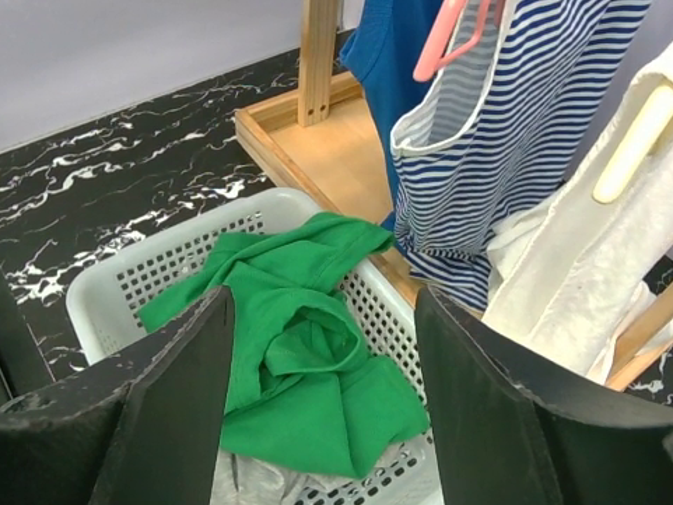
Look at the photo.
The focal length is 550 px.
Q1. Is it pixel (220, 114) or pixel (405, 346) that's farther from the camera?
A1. pixel (220, 114)

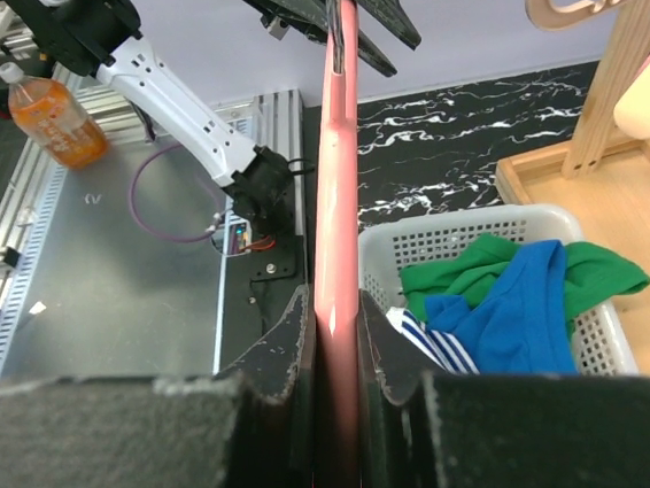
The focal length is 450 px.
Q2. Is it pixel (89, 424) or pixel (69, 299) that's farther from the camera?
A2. pixel (69, 299)

